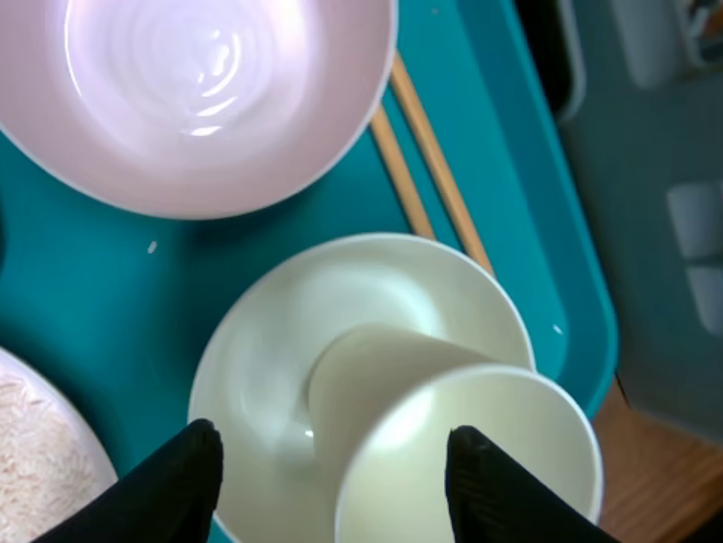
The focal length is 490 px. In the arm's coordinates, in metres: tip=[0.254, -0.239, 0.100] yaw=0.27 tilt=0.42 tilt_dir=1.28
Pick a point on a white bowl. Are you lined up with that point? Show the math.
White bowl: pixel (256, 359)
Spot straight below the gripper: (275, 338)
Offset right in the picture ≈ -0.007 m
Offset up in the picture ≈ -0.007 m
Picture right, in the arm's axes = (cos(yaw), sin(yaw)) = (cos(0.27), sin(0.27)) = (0.964, 0.267)
Picture up, in the arm's axes = (-sin(yaw), cos(yaw)) = (-0.267, 0.964)
Move = offset right × picture right + offset up × picture up = -0.007 × (0.964, 0.267) + (-0.007) × (-0.267, 0.964) = (-0.005, -0.009) m
New position = tip + move = (0.254, -0.239) + (-0.005, -0.009) = (0.249, -0.248) m
Length of the move = √((-0.005)² + (-0.009)²) = 0.010 m
Lined up (within 0.02 m)? 0.010 < 0.02, so yes
